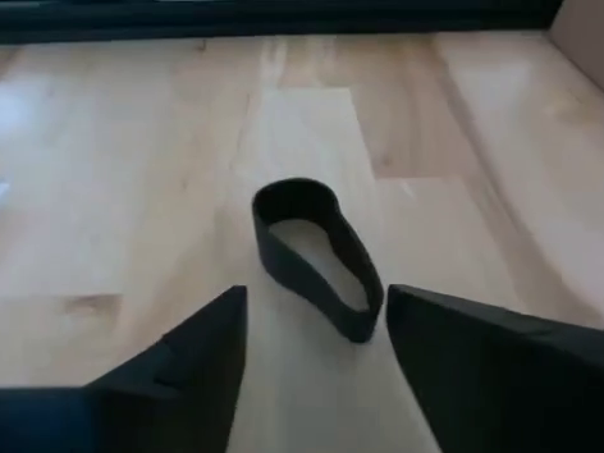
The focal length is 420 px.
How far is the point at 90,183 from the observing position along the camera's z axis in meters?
0.16

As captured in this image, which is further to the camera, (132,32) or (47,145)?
(132,32)

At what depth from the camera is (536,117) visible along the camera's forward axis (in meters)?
0.19

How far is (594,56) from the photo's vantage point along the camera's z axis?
0.21 meters

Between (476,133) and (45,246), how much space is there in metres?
0.18

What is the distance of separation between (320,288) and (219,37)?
0.18 meters

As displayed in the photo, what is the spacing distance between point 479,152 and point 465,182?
0.02 metres

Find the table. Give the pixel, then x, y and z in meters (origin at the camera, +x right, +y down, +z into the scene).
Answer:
(122, 190), at (-0.069, -0.014, 0.155)

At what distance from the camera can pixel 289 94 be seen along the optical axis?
0.20 metres

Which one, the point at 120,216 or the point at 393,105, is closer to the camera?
the point at 120,216

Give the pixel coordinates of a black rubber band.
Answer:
(316, 255)

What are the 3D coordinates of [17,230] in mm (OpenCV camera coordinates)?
(-100, 2, 139)

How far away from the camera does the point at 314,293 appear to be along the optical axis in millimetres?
123

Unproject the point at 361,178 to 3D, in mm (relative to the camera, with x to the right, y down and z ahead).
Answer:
(23, -19, 164)

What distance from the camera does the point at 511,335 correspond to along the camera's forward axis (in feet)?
0.21

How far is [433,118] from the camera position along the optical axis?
19.2 centimetres

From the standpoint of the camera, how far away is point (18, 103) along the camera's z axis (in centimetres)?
19.1

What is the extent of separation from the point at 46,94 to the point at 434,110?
0.19 metres

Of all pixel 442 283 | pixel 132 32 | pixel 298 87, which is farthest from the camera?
pixel 132 32
